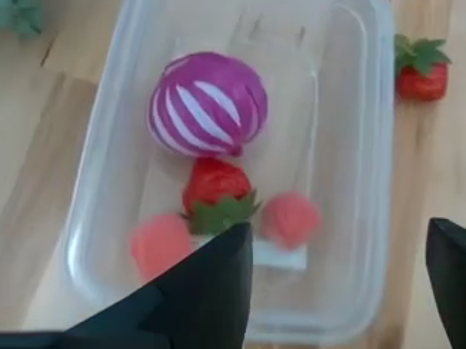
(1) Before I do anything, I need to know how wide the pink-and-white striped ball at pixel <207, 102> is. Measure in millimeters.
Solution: Looks like 50 millimeters.
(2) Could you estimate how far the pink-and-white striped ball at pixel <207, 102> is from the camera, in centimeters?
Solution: About 18.9 centimeters.
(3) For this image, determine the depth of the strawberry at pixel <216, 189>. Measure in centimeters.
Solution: About 20.1 centimeters from the camera.
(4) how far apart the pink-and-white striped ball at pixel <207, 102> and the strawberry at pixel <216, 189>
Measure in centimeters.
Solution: I'd say 3.8 centimeters.
